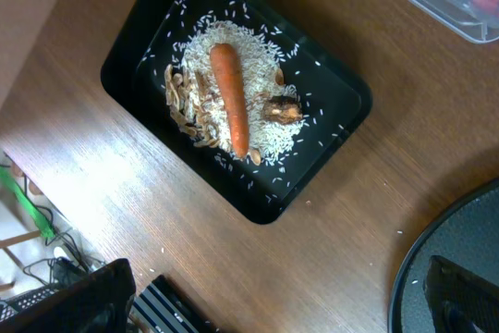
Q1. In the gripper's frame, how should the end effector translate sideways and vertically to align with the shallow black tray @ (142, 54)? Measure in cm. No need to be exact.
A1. left: 17 cm, up: 4 cm

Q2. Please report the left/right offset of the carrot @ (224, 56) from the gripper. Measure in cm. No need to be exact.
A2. left: 6 cm

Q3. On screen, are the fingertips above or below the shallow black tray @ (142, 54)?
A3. below

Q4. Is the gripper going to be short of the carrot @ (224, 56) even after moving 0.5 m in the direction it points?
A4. no

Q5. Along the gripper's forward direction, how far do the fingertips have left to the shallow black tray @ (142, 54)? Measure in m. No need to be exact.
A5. 0.32 m

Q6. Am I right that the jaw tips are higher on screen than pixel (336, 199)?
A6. no

